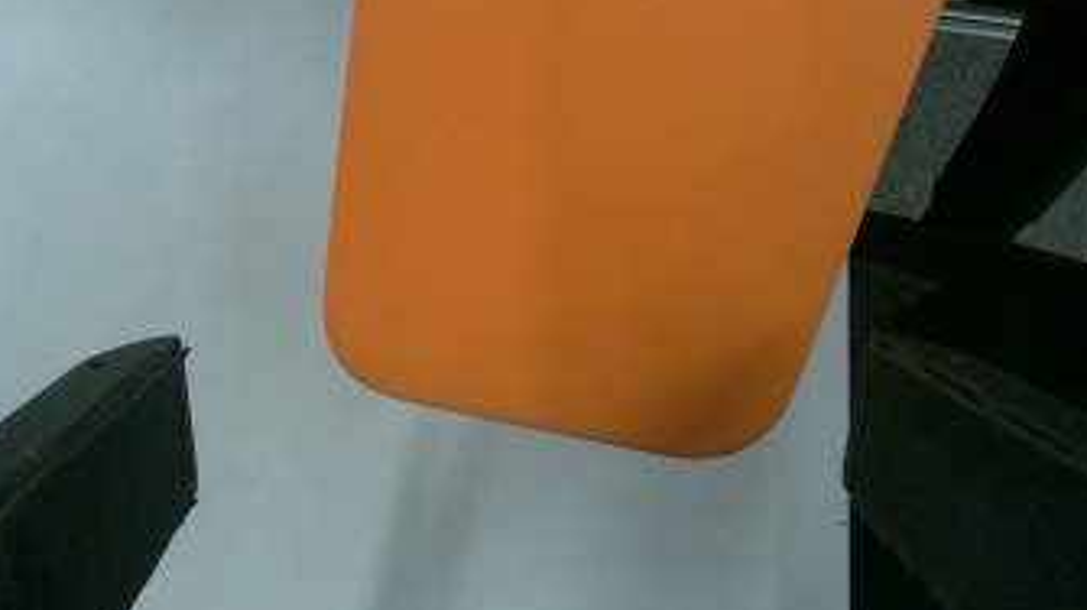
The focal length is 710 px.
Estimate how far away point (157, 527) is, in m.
0.09
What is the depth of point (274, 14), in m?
0.26
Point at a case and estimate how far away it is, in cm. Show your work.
Pixel: (618, 176)
Opposite edges: (342, 141), (868, 200)
Apparent size = √((868 - 342)² + (200 - 141)²) = 529 px
Actual size ≈ 6.7 cm
Depth = focal length · actual size / apparent size = 710 · 6.7 / 529 = 9.0 cm
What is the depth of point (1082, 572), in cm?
6.2
